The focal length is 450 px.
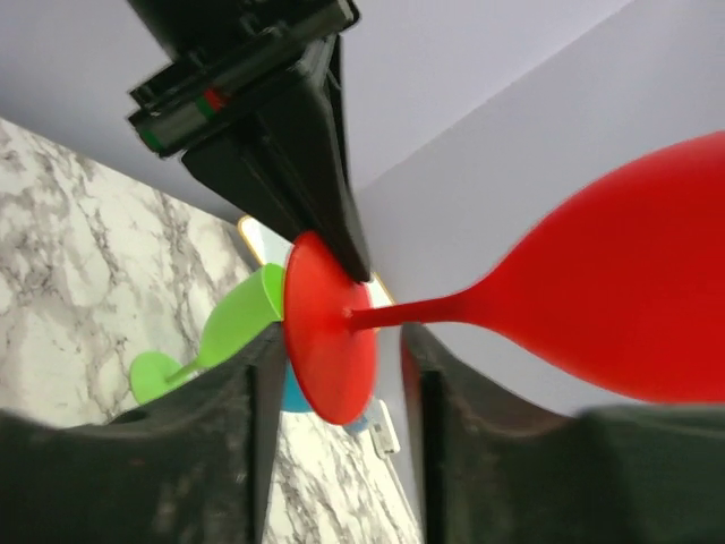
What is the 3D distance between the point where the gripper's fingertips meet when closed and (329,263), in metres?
0.032

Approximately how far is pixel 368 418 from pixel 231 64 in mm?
664

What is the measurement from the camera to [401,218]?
922 mm

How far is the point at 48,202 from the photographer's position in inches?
17.20

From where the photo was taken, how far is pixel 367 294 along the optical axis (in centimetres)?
19.6

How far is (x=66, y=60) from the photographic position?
18.41 inches

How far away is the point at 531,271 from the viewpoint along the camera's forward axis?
0.440 feet

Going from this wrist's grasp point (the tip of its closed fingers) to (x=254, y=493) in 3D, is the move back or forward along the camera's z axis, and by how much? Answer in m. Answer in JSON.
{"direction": "back", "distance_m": 0.046}

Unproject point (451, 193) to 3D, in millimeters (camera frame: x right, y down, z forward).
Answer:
(173, -161, 890)

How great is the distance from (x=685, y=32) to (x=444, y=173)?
47.6 cm

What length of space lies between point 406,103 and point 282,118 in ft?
2.281

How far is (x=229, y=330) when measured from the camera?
14.80 inches

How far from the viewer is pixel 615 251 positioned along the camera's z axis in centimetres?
11.8

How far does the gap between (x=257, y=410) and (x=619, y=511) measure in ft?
0.282

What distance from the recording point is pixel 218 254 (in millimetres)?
676

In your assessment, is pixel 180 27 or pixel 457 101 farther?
pixel 457 101

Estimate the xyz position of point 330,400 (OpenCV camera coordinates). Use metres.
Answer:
(-0.012, 0.044, 0.154)

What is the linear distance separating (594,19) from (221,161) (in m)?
0.920

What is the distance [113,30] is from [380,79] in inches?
14.86

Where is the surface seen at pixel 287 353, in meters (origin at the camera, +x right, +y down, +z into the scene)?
(-0.025, 0.026, 0.145)

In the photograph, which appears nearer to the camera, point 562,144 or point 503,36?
point 503,36

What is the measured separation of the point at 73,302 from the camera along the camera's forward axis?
1.312 ft

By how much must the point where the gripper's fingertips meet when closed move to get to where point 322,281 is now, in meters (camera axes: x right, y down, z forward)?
(-0.009, -0.015, 0.015)

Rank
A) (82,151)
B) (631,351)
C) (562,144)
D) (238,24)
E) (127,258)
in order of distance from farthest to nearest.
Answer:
(562,144) → (82,151) → (127,258) → (238,24) → (631,351)

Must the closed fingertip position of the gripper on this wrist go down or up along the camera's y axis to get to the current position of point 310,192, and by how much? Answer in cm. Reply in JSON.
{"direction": "up", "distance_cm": 4.7}

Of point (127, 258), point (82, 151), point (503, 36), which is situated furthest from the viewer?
point (503, 36)

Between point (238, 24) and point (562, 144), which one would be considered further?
point (562, 144)
